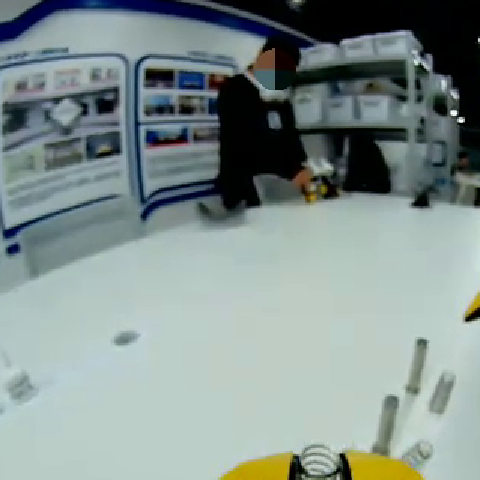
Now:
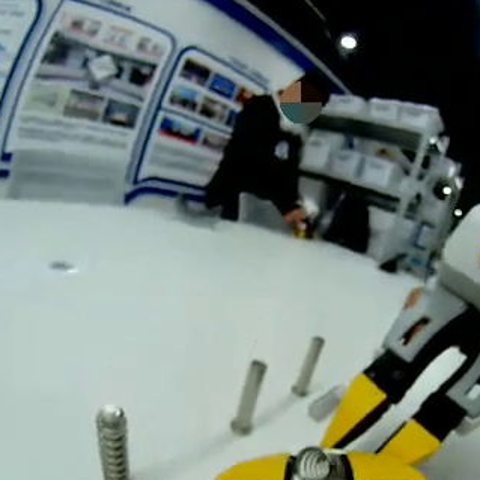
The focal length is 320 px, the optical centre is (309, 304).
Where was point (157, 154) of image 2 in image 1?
[154, 167]
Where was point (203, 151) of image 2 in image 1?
[198, 146]
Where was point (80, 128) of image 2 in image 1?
[69, 175]
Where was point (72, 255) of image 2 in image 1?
[129, 319]
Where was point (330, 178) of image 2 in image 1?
[329, 129]
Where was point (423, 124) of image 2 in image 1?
[402, 49]
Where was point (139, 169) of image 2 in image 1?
[142, 188]
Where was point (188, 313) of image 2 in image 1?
[274, 340]
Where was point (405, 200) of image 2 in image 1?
[411, 128]
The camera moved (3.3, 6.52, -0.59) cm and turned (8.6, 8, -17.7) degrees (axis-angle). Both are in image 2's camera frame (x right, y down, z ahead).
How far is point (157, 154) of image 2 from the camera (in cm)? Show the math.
Match in image 1: (154, 167)
Lens distortion: too large to triangulate
Depth ≈ 190.9 cm
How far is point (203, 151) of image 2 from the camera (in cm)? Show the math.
Match in image 1: (198, 146)
Lens distortion: too large to triangulate
Depth ≈ 220.9 cm
